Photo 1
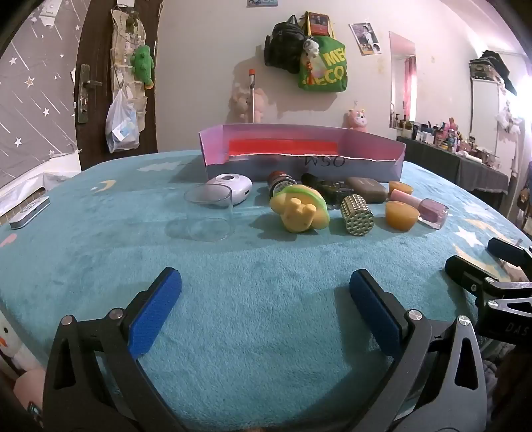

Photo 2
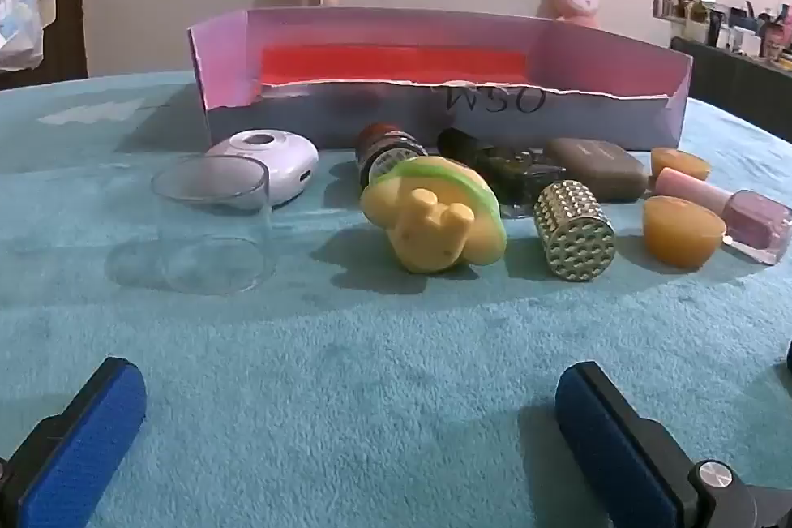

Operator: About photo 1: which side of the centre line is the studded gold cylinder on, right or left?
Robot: right
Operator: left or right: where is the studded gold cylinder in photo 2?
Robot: right
